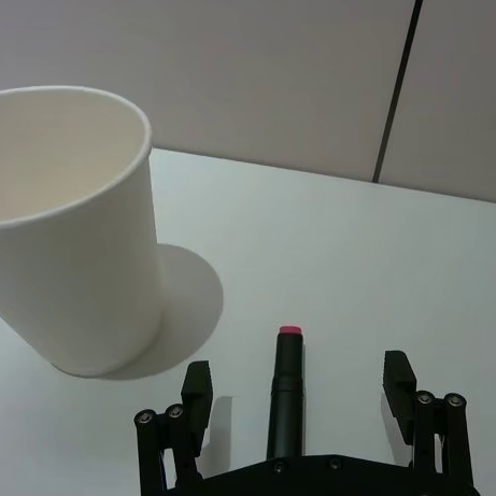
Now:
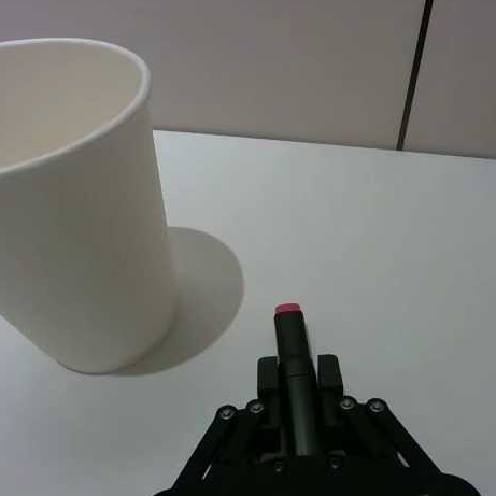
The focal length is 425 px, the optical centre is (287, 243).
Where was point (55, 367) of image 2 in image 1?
[49, 369]
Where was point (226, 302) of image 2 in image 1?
[207, 316]
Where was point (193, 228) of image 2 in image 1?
[180, 245]
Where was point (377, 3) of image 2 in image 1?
[356, 51]
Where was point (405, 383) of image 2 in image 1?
[360, 394]
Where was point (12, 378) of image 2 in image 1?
[10, 377]
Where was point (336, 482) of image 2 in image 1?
on the gripper
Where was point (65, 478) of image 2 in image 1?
[56, 468]
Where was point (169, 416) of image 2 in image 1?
hidden
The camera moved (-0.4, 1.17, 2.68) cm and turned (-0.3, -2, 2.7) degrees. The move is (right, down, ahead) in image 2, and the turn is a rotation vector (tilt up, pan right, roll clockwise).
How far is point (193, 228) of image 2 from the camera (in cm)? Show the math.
Match in image 1: (180, 245)
Lens distortion: small
Without the rotation = (180, 245) rotated by (0.3, 2, -2.7) degrees = (196, 247)
Parallax in y = 247 - 228 = 19 px
Pixels from centre = 247 - 243 = 4 px
Depth = (focal length * move down - pixels from centre * move ahead) / parallax = (425 * 1.17 - 4 * 2.68) / 19 = (497.25 - 10.72) / 19 = 486.53 / 19 = 25.6 cm
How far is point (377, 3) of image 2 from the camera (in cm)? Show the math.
Match in image 1: (356, 51)
Lens distortion: small
Without the rotation = (356, 51) rotated by (0.3, 2, -2.7) degrees = (362, 44)
Parallax in y = 44 - 3 = 41 px
Pixels from centre = 44 - 243 = -199 px
Depth = (focal length * move down - pixels from centre * move ahead) / parallax = (425 * 1.17 - (-199) * 2.68) / 41 = (497.25 - (-533.32)) / 41 = 1030.57 / 41 = 25.1 cm
